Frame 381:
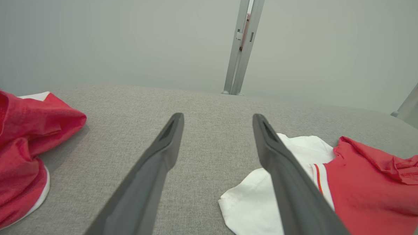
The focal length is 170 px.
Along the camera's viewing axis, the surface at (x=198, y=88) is 77.1 centimetres out.
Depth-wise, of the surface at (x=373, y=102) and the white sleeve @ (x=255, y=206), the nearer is the white sleeve @ (x=255, y=206).
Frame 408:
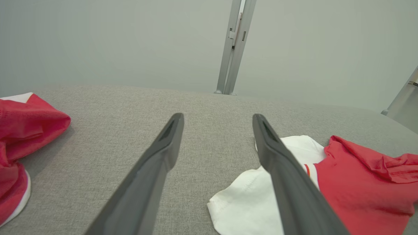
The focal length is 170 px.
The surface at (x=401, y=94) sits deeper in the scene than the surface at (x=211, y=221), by 69.8 centimetres.
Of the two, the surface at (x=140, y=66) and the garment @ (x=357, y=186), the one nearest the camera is the garment @ (x=357, y=186).
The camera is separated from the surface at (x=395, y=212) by 20.6 centimetres.
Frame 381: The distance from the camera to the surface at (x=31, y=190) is 17.5 centimetres.
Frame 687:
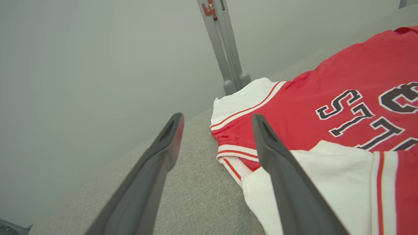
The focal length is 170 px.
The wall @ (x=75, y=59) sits 45.0 centimetres from the camera.
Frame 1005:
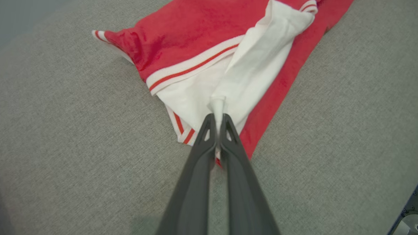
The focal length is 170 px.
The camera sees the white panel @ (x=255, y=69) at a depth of 13.1 centimetres.
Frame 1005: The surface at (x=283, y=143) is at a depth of 15.6 centimetres.
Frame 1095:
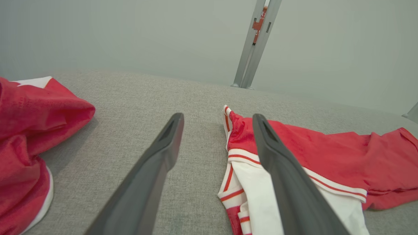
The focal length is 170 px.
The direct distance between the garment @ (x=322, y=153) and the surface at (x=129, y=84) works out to 35.4 centimetres.
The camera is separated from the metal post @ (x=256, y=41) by 64.1 centimetres.
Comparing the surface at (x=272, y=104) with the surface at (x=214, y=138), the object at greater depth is the surface at (x=272, y=104).
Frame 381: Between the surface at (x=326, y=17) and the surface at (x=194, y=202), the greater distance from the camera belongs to the surface at (x=326, y=17).
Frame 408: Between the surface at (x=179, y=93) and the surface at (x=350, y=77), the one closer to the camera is the surface at (x=179, y=93).
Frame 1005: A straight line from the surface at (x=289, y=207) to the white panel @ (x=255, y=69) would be 11.8 centimetres long.
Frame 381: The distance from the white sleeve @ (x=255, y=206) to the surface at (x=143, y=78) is 68.8 centimetres.
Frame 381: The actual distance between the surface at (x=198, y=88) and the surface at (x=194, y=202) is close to 61.5 centimetres.
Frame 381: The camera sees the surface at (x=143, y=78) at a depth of 73.4 centimetres.
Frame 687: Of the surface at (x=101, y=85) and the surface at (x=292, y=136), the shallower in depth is the surface at (x=292, y=136).
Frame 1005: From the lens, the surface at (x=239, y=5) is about 17.5 centimetres away.
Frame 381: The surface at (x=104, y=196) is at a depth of 19.6 centimetres.
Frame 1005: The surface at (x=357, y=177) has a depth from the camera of 15.1 centimetres.
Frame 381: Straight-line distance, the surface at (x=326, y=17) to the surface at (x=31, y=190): 91.4 centimetres.
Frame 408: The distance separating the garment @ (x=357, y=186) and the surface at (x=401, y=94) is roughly 114.3 centimetres.
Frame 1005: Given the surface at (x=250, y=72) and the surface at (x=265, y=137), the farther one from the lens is the surface at (x=265, y=137).
